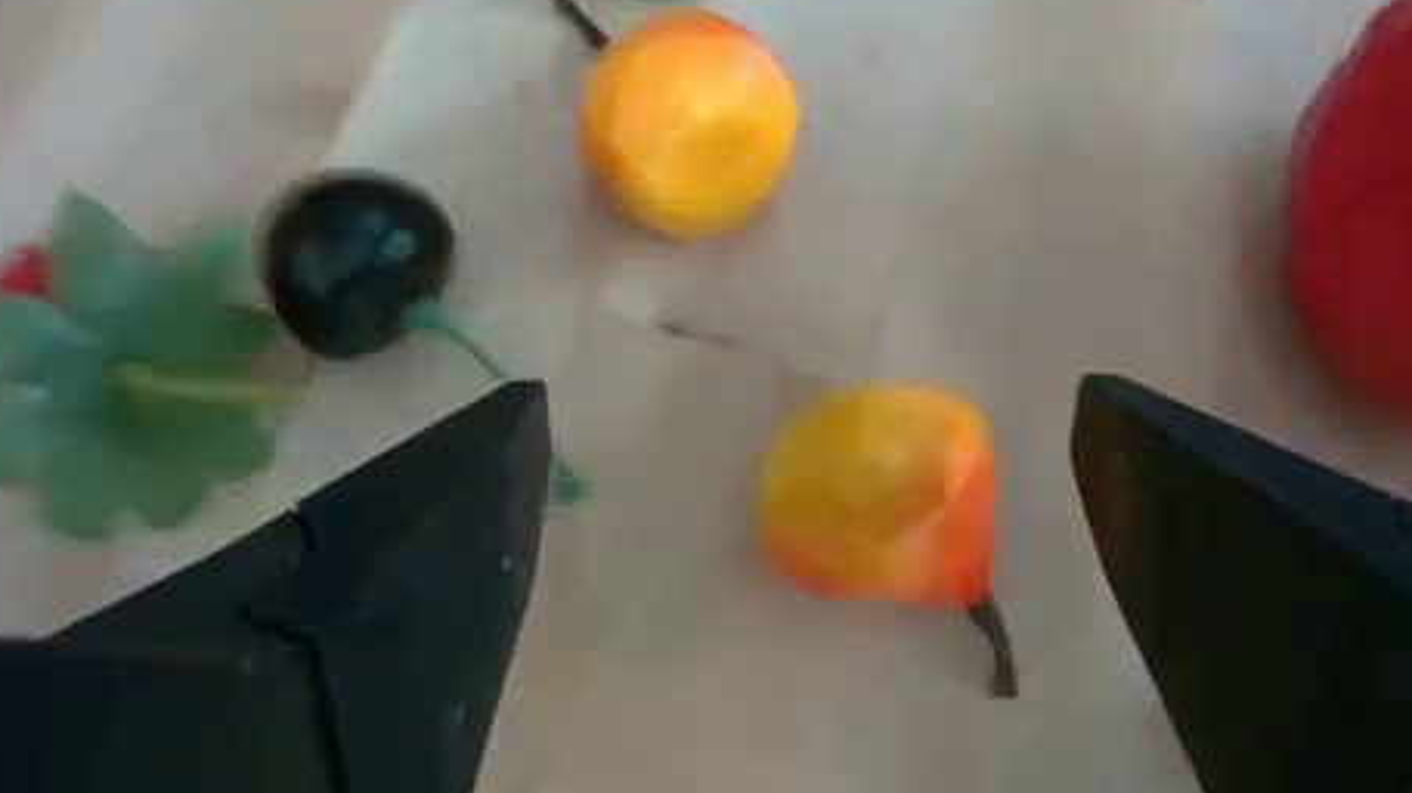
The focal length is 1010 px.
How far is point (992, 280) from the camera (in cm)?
15.9
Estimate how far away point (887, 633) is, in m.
0.14
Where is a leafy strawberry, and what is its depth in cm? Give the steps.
Location: (82, 357)
Edges: (101, 538), (108, 209)
Apparent size = √((108 - 101)² + (538 - 209)²) = 329 px
Actual size ≈ 3.7 cm
Distance = focal length × actual size / apparent size = 1010 × 3.7 / 329 = 11.4 cm
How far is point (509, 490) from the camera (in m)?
0.09
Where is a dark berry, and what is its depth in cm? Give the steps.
Location: (354, 258)
Edges: (284, 325), (420, 189)
Apparent size = √((420 - 284)² + (325 - 189)²) = 192 px
Actual size ≈ 2.4 cm
Distance = focal length × actual size / apparent size = 1010 × 2.4 / 192 = 12.6 cm
